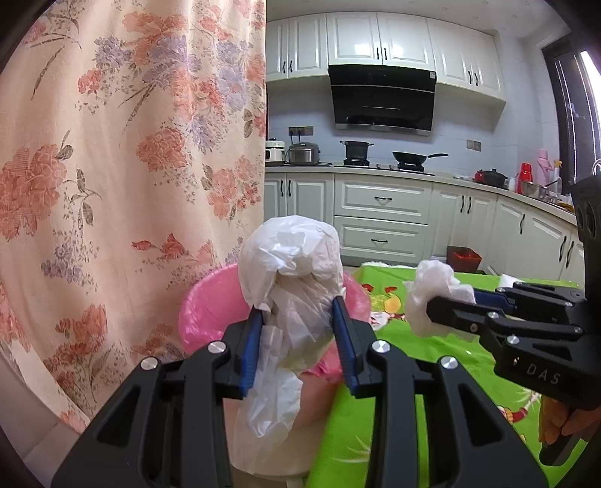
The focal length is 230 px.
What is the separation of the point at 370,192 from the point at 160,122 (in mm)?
1547

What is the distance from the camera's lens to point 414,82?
136.1 cm

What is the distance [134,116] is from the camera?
0.232 metres

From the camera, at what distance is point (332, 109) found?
1933 millimetres

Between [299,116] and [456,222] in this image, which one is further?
[299,116]

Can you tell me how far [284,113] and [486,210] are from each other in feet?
6.801

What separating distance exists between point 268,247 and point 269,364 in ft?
0.186

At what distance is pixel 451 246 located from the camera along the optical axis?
5.005 ft

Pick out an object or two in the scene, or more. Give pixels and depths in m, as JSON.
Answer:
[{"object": "pink-lined trash bin", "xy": [207, 304], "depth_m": 0.323}, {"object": "crumpled white plastic bag", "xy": [291, 263], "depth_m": 0.105}]

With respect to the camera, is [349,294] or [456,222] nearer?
[349,294]

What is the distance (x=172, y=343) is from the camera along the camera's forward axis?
0.363m

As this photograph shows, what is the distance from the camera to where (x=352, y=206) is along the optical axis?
1.687m

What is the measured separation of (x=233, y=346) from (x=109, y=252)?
28.6 cm

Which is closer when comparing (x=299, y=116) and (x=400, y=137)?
(x=400, y=137)

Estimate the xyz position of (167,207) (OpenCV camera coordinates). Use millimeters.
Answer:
(-201, -61, 310)

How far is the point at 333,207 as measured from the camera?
173.2cm

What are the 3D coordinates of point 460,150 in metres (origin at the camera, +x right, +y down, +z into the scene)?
(1.541, -0.927, 1.678)

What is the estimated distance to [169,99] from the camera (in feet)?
0.838
